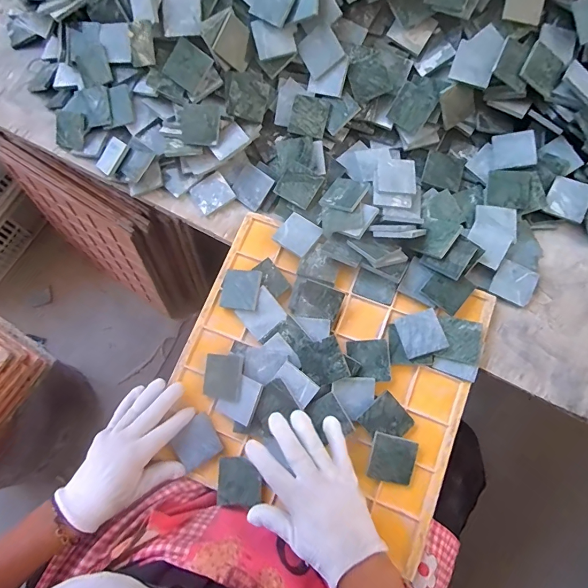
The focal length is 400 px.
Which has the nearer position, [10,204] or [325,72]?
[325,72]

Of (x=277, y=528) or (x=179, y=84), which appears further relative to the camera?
(x=179, y=84)

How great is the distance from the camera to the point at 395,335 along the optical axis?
47.0 cm

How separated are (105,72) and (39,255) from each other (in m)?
0.72

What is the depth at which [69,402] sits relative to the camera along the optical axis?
82.3 cm

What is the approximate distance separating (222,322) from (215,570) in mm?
263

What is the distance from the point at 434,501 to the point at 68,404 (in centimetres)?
73.4

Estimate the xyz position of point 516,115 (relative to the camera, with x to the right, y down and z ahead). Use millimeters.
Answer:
(290, -232, 515)

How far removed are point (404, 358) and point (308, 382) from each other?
116 mm

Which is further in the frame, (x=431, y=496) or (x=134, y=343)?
(x=134, y=343)

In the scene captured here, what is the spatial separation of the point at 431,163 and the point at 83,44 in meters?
0.52

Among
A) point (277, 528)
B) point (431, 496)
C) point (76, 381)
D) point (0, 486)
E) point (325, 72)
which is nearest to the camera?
point (277, 528)

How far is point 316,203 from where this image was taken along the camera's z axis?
52.6cm

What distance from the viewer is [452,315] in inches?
18.27

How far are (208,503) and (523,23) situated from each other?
68.5 centimetres

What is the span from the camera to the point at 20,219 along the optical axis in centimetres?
104.1

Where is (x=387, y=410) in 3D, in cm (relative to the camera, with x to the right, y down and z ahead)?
(10.4, 13.0, 44.1)

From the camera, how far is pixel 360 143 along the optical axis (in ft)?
1.83

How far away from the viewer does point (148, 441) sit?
16.73 inches

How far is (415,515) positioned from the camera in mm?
426

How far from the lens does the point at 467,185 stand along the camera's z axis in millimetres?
532

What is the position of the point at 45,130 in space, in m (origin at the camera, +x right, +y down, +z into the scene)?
(-0.387, -0.256, 0.617)

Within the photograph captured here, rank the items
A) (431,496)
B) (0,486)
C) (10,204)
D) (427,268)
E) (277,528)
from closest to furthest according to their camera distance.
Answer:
(277,528), (431,496), (427,268), (0,486), (10,204)
